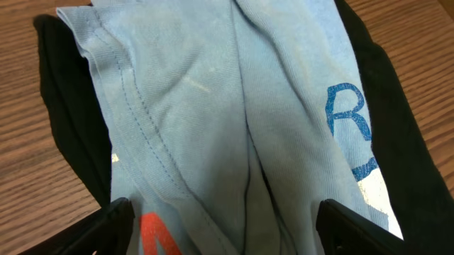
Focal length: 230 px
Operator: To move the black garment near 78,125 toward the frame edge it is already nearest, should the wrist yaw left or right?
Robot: right
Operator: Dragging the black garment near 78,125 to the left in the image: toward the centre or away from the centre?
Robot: away from the centre
